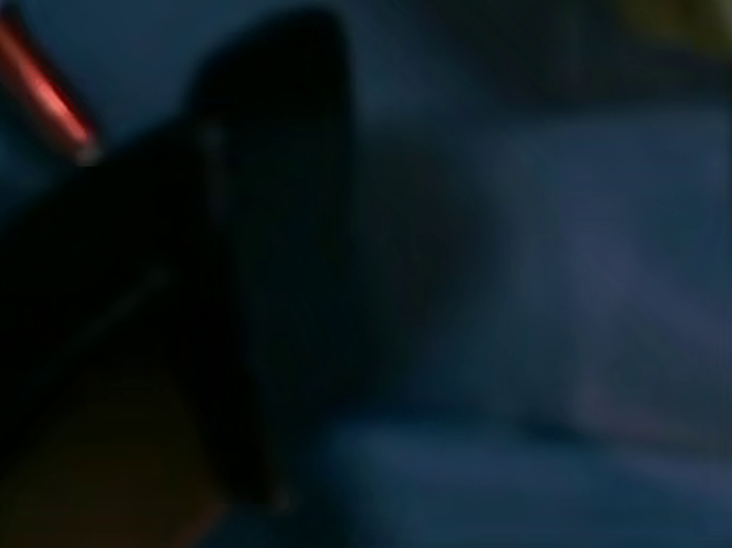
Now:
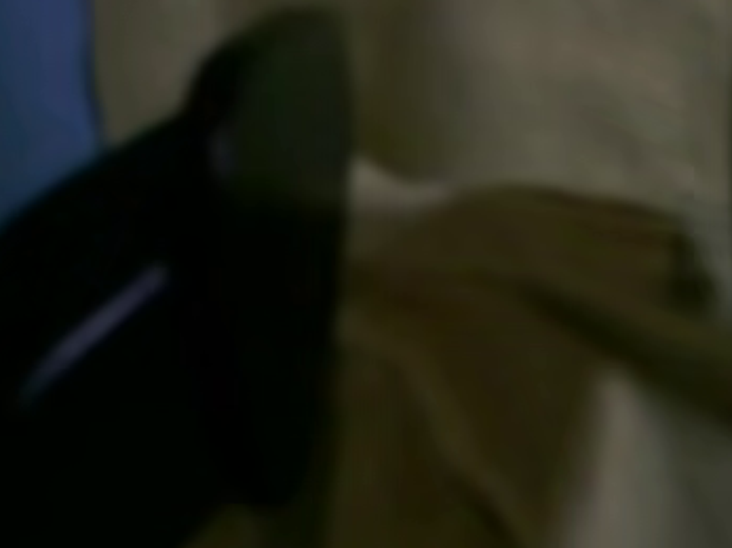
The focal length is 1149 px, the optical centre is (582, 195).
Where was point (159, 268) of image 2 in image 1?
on the gripper
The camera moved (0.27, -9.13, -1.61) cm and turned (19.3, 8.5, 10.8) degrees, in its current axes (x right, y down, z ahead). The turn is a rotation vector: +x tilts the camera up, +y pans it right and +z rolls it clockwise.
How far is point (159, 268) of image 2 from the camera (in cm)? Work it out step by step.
Match in image 1: it moves with the camera, so can't triangulate
Depth ≈ 7.7 cm
